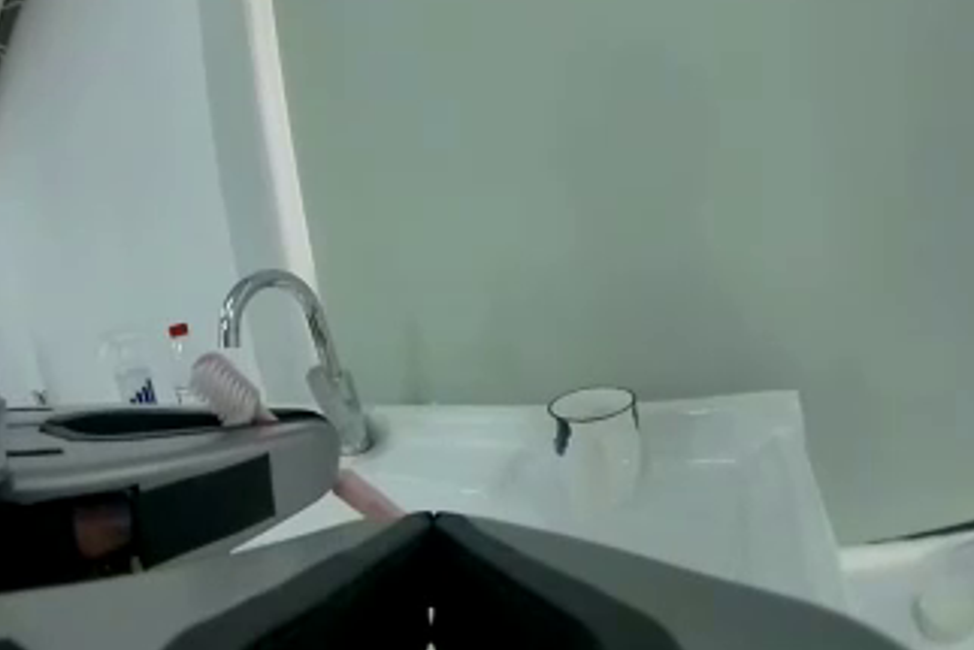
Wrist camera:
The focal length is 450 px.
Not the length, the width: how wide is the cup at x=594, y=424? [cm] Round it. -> Around 7 cm.
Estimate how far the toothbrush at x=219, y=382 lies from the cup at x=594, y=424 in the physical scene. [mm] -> Around 298 mm.
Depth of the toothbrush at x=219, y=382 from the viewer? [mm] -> Around 135 mm.
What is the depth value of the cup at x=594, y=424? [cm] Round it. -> Around 34 cm.
